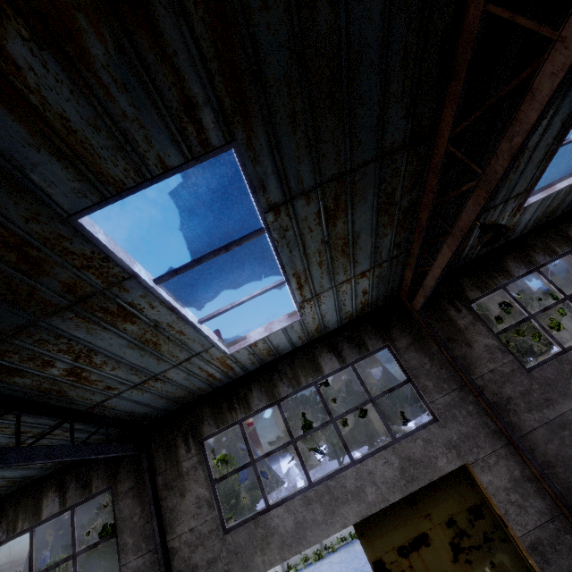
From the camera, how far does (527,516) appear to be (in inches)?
225

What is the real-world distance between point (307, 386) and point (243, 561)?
12.7ft

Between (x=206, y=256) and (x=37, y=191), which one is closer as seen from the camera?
(x=37, y=191)

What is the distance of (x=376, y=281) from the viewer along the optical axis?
698 cm

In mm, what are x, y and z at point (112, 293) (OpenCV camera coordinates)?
(-2462, 108, 4051)

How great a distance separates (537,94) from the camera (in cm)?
284

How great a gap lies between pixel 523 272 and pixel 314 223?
22.8ft

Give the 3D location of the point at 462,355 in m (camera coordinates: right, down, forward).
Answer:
(4.46, 1.75, 7.23)

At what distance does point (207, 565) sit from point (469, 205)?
28.8ft

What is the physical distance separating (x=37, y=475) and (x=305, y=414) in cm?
1833

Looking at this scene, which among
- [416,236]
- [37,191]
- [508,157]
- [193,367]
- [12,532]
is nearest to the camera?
[37,191]

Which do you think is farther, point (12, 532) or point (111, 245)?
point (12, 532)

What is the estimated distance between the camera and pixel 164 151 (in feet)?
9.70

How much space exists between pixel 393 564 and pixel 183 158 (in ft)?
27.3

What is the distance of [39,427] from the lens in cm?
587

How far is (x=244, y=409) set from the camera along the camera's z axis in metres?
7.54

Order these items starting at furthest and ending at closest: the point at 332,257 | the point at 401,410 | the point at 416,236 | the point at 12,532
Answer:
the point at 401,410 → the point at 12,532 → the point at 416,236 → the point at 332,257

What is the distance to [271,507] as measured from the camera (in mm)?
6551

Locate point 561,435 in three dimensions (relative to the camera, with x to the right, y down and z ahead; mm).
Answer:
(5961, 3237, 6184)

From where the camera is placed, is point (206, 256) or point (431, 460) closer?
point (206, 256)

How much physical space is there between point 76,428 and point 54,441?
2.10 feet

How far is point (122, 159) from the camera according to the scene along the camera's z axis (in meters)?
2.86

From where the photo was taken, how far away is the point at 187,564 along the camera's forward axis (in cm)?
630
